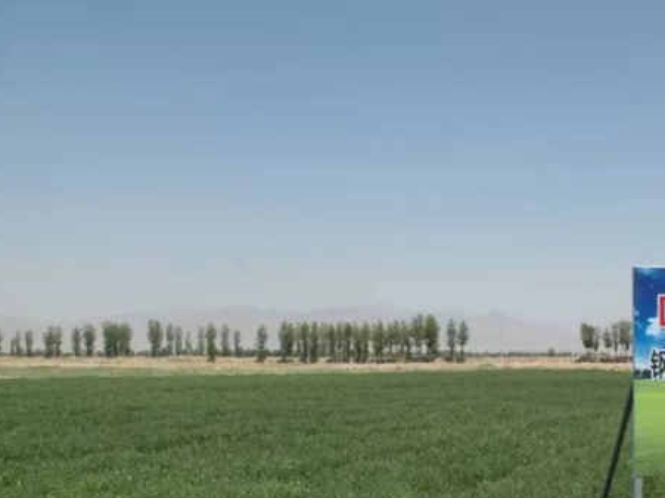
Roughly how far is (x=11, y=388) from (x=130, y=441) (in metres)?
26.5

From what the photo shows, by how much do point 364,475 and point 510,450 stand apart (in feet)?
17.3

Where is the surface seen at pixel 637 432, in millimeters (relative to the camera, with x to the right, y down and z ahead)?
(3147, 1894, 9159)

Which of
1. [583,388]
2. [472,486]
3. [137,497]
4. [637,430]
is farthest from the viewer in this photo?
[583,388]

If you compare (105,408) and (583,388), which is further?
(583,388)

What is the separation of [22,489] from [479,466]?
8.48 metres

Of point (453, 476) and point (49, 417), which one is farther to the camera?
point (49, 417)

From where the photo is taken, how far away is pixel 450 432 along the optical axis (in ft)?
80.0

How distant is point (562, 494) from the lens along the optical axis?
13.3 metres

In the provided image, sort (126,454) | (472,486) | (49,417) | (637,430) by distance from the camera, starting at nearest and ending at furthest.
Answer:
(637,430)
(472,486)
(126,454)
(49,417)

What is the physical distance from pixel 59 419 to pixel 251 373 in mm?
45935

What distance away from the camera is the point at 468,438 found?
23092 millimetres

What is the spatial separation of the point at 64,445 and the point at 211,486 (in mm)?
9212

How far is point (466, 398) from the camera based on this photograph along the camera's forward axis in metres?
40.4

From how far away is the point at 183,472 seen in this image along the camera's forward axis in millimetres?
17016

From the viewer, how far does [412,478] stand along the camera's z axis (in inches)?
650

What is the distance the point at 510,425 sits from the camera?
87.0ft

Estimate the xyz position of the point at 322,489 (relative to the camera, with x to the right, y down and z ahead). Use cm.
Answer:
(-16, 384, 1445)

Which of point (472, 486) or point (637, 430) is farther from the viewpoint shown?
point (472, 486)

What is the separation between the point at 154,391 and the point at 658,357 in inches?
1534

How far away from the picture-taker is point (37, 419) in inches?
1160

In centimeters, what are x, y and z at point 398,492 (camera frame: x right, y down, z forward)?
(104, 385, 1421)

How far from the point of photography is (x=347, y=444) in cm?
2232
